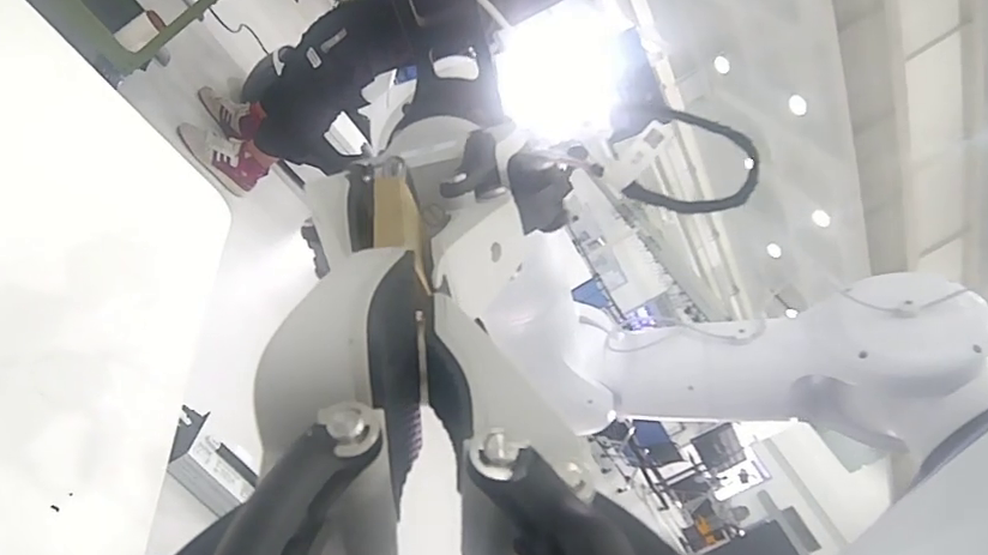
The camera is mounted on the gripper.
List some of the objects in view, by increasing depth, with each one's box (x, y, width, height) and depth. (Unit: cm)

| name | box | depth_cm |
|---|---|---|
| red sneaker | [177, 125, 93, 69] | 202.4 |
| red sneaker | [198, 86, 67, 54] | 209.9 |

